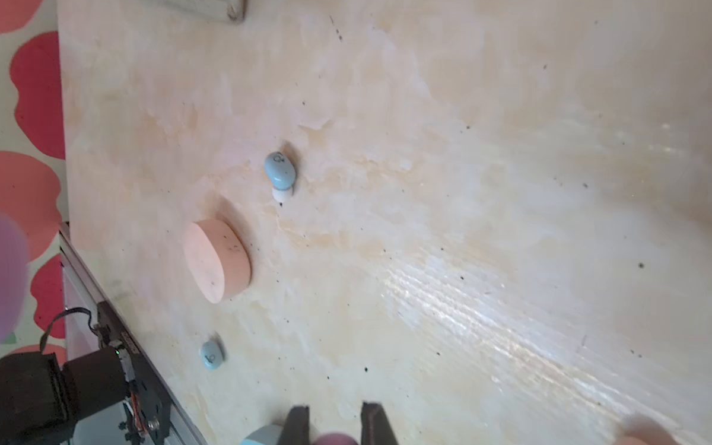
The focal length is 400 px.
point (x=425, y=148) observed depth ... 173 mm
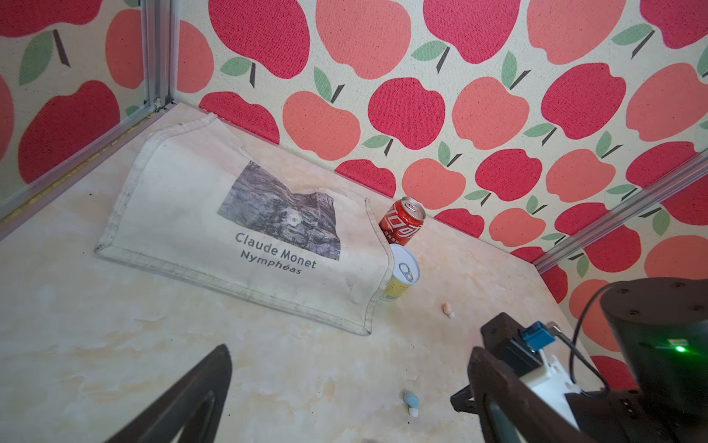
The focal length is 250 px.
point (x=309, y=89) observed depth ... 539 mm
